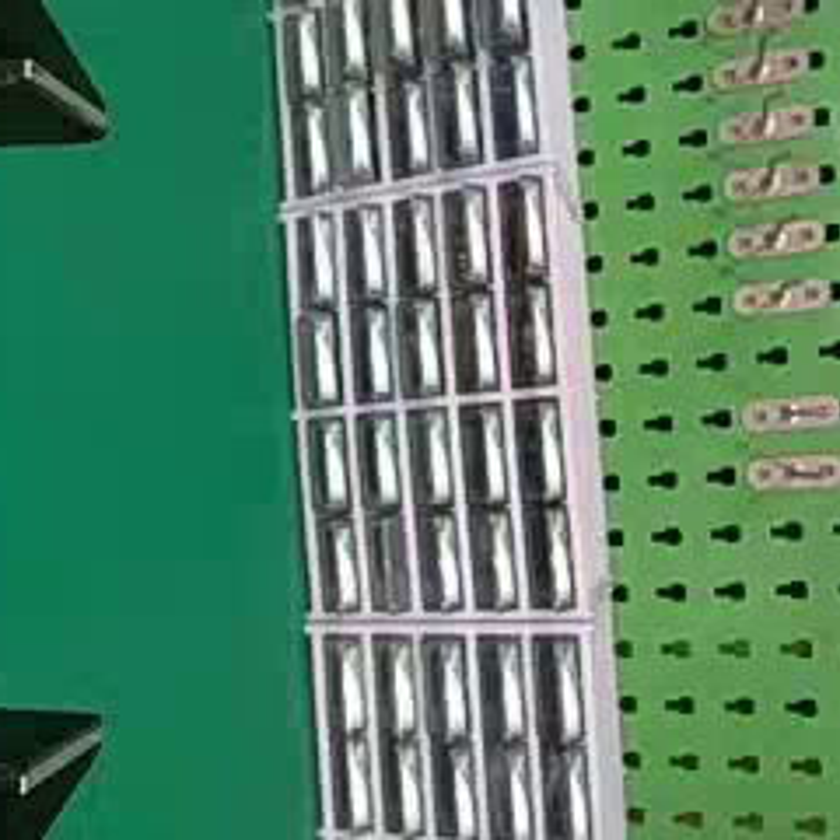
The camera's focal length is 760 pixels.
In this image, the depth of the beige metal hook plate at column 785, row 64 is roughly 64 cm.
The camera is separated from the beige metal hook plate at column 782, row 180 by 64 cm.
